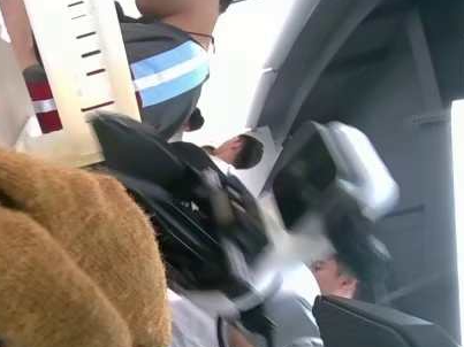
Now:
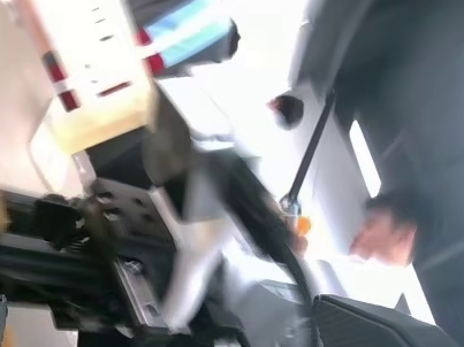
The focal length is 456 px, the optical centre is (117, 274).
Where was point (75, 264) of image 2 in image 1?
moved
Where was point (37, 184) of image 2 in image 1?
hidden
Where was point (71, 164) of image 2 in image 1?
hidden
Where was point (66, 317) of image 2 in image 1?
moved
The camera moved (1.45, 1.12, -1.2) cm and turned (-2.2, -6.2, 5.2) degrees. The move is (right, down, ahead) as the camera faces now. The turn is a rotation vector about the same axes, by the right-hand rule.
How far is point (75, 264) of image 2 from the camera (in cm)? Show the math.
Match in image 1: it moved, so can't triangulate
Estimated depth ≈ 17.1 cm
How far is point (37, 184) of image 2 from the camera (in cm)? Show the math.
Match in image 1: hidden, so can't triangulate
Estimated depth ≈ 36.4 cm
